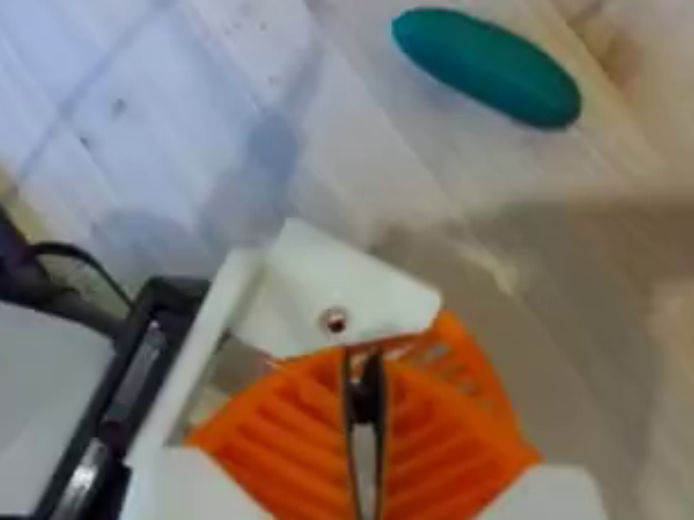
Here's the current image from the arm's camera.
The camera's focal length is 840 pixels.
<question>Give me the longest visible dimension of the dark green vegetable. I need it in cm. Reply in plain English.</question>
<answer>The longest visible dimension of the dark green vegetable is 9.4 centimeters.</answer>
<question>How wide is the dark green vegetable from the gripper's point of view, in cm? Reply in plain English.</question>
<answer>The dark green vegetable is approximately 3.4 centimeters in width.</answer>
